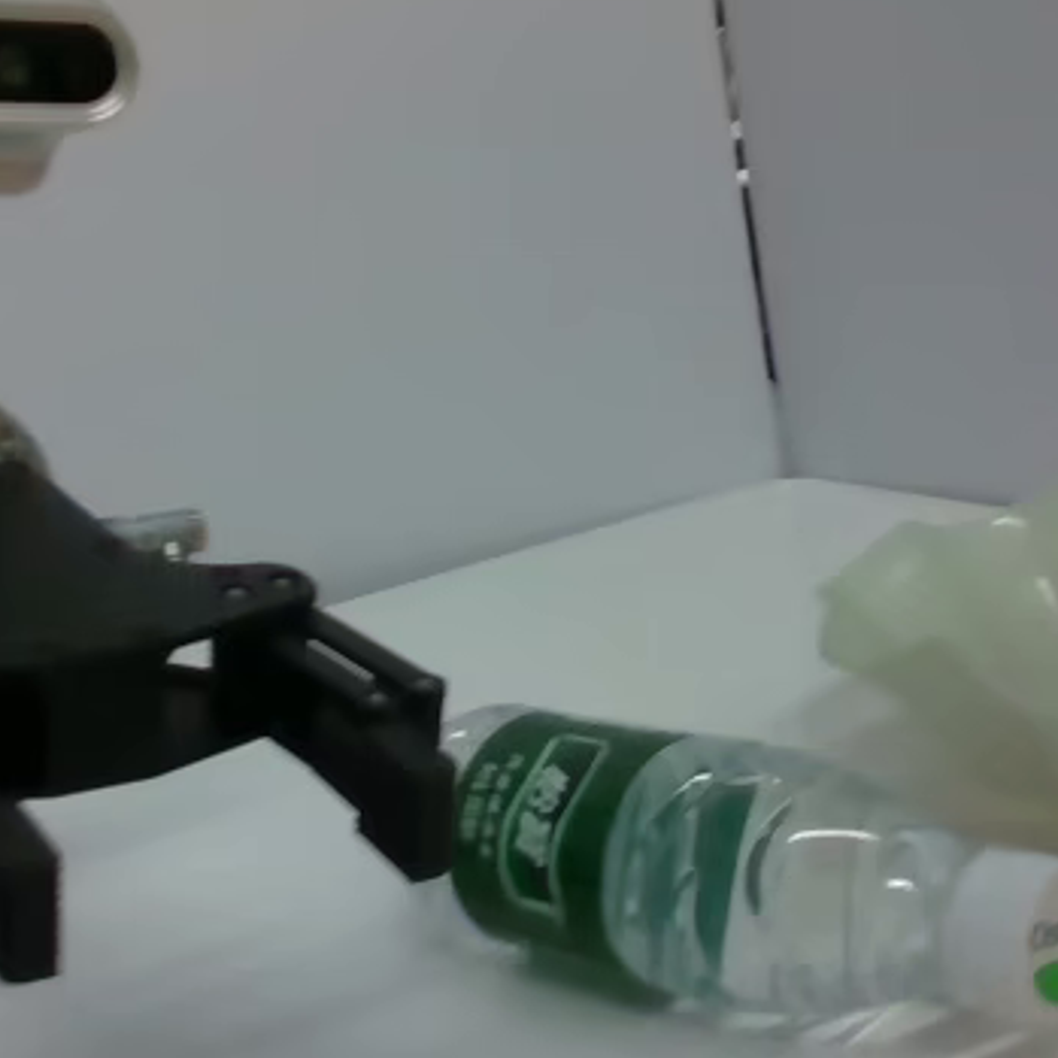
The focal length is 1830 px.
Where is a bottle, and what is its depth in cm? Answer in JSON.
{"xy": [738, 880], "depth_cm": 38.7}
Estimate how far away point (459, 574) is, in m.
0.89
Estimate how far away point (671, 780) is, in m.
0.41
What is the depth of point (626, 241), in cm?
91.8
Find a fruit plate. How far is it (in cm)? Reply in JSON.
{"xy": [1007, 707], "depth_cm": 43.9}
